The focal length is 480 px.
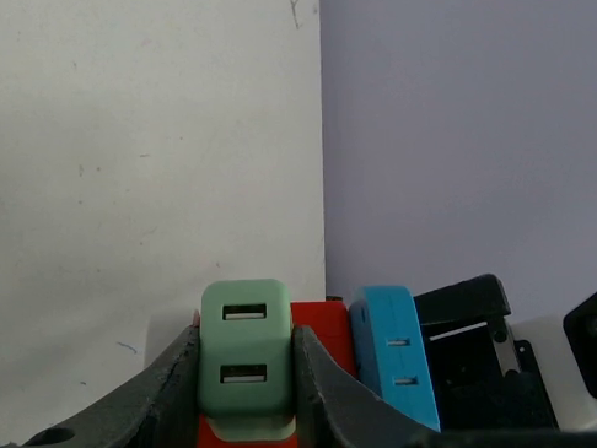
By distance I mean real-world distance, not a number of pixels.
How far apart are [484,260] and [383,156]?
0.218m

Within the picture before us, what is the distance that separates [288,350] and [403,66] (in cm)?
66.3

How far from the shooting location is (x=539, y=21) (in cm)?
64.4

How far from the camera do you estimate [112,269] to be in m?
0.331

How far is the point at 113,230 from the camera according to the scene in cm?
33.2

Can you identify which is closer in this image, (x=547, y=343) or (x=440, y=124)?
(x=547, y=343)

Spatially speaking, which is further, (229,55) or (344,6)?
(344,6)

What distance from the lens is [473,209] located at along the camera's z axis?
71.7cm

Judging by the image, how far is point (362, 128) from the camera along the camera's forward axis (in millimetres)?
755

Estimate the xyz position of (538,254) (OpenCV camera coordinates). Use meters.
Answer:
(0.342, 0.044, 0.694)

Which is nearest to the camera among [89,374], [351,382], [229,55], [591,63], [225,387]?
[351,382]

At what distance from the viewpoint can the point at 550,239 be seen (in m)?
0.685

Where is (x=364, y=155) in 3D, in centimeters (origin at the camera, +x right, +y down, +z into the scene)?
(10.2, -10.7, 76.2)

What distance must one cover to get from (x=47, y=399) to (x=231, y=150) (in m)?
0.282

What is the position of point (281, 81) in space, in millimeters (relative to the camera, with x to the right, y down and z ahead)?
(-21, -170, 583)

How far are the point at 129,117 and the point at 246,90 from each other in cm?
18.2

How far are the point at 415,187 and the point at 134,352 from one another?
0.516 metres

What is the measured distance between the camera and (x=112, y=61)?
1.075 ft

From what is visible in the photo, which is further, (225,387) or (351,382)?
(225,387)

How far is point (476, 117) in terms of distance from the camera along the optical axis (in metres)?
0.693

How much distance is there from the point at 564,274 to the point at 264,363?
68.1cm

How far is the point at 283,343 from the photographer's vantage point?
12.8 cm

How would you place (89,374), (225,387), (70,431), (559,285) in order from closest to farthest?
1. (70,431)
2. (225,387)
3. (89,374)
4. (559,285)
